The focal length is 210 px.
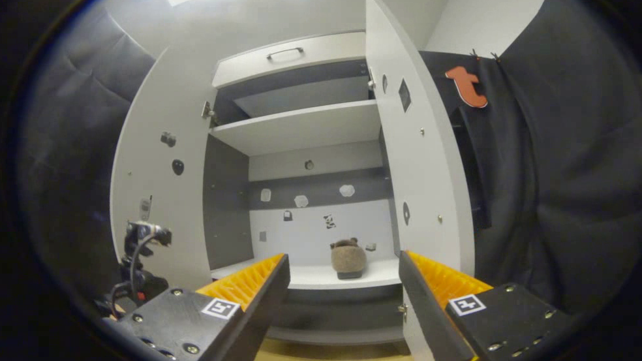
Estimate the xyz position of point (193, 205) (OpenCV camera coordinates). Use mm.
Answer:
(-315, 73, 444)

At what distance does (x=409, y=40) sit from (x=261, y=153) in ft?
2.25

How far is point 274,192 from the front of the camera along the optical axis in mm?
751

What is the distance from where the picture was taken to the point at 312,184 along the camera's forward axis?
730mm

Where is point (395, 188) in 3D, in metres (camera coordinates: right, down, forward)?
(0.141, 0.020, 0.381)

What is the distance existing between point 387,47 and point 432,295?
0.34 meters

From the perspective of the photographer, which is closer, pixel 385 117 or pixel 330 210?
pixel 385 117

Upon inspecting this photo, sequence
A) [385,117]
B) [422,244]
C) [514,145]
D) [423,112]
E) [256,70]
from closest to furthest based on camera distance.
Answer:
1. [423,112]
2. [422,244]
3. [385,117]
4. [256,70]
5. [514,145]

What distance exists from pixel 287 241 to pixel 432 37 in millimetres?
2440

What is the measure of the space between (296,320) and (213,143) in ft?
2.11

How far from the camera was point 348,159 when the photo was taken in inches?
28.42

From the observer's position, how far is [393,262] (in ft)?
1.68

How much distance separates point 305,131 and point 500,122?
889 millimetres

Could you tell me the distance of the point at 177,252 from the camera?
352mm

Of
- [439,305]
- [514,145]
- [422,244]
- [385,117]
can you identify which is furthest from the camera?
[514,145]

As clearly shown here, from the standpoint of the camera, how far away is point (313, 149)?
759 mm

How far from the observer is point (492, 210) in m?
0.65

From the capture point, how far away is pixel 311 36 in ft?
1.74

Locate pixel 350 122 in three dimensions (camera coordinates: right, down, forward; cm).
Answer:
(8.1, -18.7, 57.0)

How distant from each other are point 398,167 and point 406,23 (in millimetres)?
2139

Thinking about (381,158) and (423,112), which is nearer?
(423,112)

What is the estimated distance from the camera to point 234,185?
67.1 cm

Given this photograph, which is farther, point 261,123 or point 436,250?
point 261,123
